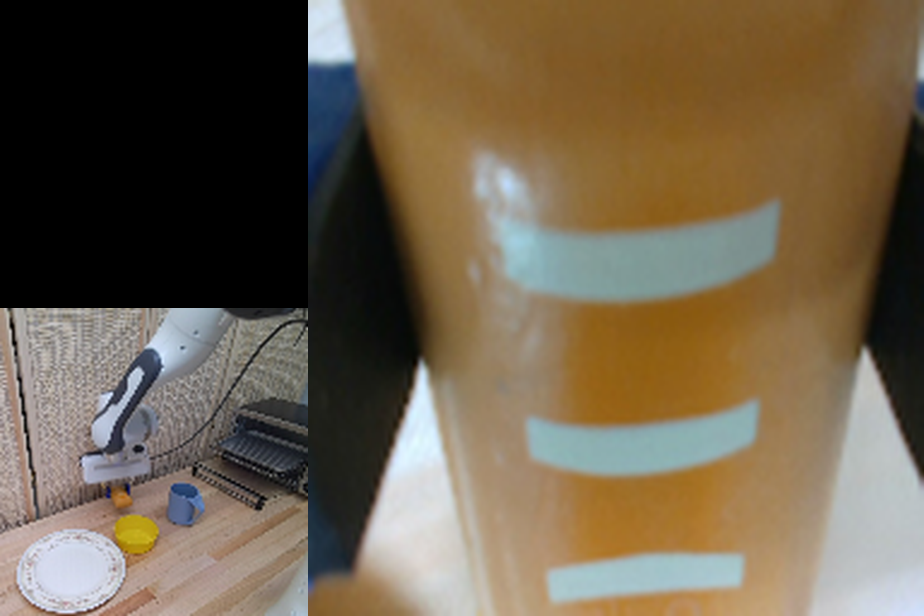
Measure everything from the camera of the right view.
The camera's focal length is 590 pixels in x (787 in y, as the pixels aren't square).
Would you say the spot at x=887, y=594 lies more than 40 centimeters from where the camera is? (Y/N)
N.
From where this photo was taken, how far away is the spot at x=435, y=574? Tell me briefly.
Estimated at 18.7 centimeters.
Please compute the straight-line distance between the spot at x=854, y=574 and the spot at x=459, y=555. Tell me briefly.
Straight line: 12.9 centimeters.
What is the depth value of the spot at x=459, y=555? Tell me briefly.
Close to 18.4 centimeters.
What distance is there between the spot at x=450, y=594 and the spot at x=887, y=594? Answer in a sentence.
I'd say 14.8 centimeters.
What's the z-distance of the spot at x=396, y=574 from the camera? Tell me briefly.
Depth: 18.6 centimeters.
Estimate depth: the spot at x=450, y=594. Answer in a sentence.
The spot at x=450, y=594 sits about 19.2 centimeters away.
